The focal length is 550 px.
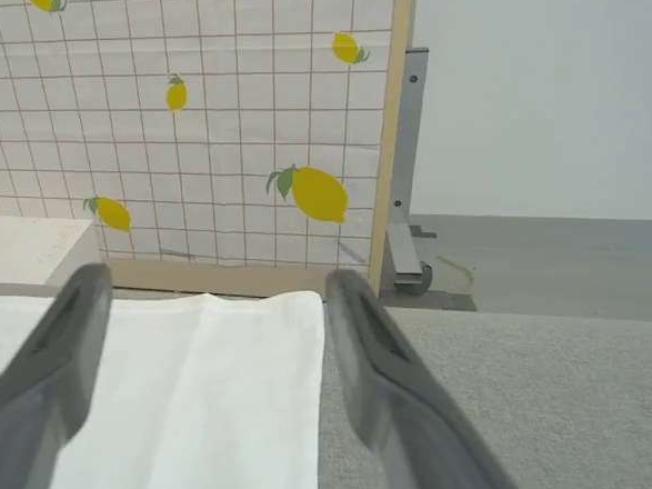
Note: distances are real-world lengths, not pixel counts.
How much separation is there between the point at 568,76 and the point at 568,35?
0.06 metres

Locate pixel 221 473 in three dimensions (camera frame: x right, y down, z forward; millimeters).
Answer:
(-44, 98, 229)

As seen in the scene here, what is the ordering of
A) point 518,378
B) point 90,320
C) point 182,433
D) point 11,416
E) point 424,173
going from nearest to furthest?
point 11,416 → point 90,320 → point 182,433 → point 518,378 → point 424,173

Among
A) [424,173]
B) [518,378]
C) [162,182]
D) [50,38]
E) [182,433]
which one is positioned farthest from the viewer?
[424,173]

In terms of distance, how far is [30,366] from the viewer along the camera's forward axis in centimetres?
7.7

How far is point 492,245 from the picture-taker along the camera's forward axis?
42.85 inches

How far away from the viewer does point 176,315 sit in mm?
329

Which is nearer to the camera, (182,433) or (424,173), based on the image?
(182,433)

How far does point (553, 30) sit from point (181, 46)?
551 millimetres

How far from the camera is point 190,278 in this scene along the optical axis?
3.004 feet

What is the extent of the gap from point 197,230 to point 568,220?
647 millimetres

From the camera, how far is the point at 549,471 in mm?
250

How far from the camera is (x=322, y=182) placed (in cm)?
81.5

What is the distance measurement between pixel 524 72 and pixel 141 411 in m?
0.84

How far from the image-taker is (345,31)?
0.71m

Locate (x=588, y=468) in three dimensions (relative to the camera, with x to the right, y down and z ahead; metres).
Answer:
(0.106, 0.093, 0.255)

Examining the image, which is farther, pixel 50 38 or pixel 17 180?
pixel 17 180

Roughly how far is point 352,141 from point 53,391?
72.8 cm

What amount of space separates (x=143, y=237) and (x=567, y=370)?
0.71 m

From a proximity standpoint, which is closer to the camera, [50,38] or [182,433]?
[182,433]

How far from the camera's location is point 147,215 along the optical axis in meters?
0.85

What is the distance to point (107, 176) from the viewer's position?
0.82m

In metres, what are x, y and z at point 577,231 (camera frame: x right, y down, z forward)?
(0.429, -0.023, 1.070)
